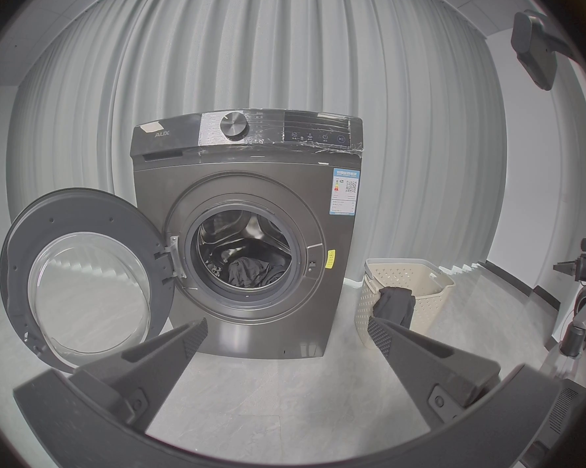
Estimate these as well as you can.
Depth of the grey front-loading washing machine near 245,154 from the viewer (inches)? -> 13.8 inches
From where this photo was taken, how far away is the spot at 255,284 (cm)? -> 62.7 centimeters
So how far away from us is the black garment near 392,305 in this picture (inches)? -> 20.2 inches
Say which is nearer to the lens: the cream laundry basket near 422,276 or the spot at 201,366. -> The spot at 201,366
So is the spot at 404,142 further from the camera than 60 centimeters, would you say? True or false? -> True
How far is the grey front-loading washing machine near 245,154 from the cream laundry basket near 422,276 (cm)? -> 97.0 centimeters
